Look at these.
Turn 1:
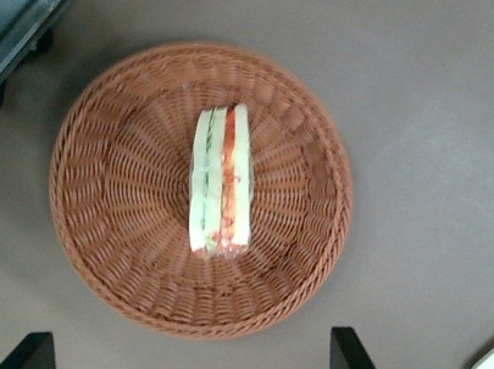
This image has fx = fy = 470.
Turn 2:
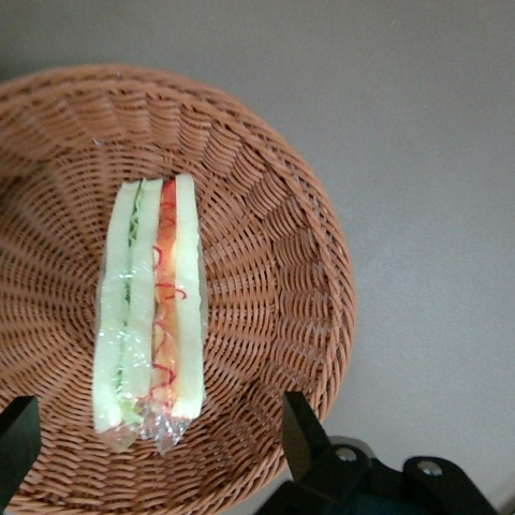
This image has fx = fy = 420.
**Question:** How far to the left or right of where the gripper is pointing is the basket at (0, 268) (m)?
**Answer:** Left by 0.134 metres

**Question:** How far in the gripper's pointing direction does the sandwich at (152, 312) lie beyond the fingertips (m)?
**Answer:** 0.042 metres

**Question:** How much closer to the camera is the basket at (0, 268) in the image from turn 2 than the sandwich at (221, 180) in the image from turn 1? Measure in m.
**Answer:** 0.127 metres

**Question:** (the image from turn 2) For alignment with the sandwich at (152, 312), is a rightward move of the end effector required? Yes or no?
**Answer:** No

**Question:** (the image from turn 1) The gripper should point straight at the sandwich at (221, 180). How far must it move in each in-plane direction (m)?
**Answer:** Left by 0.017 metres, then up by 0.011 metres

